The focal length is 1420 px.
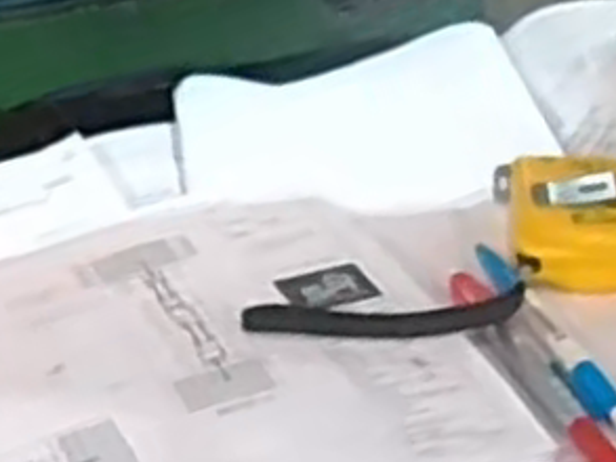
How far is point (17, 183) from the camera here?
0.654m

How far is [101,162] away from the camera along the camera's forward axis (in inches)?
26.05

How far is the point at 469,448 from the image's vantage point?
47.2cm

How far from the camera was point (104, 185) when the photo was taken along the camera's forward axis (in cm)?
64.1

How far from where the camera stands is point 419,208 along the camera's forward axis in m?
0.639

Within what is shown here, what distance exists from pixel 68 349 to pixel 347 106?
0.235 m

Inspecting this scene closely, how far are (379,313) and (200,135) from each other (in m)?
0.190

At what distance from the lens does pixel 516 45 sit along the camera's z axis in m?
0.716

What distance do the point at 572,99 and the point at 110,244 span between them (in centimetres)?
23.3

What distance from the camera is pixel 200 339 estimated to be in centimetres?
52.2

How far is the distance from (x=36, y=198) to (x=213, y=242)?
0.330ft

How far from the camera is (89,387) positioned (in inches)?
19.71

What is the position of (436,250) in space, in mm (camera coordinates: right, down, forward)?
(53, 9, 598)

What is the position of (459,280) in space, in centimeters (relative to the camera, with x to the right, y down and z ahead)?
(6.1, 2.0, 57.6)

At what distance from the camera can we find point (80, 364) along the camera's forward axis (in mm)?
513

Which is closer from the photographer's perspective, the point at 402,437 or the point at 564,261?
the point at 402,437

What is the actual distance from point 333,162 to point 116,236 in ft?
0.416

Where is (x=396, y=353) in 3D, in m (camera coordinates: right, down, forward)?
(0.032, 0.044, 0.512)

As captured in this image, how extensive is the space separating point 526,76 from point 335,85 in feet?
0.307
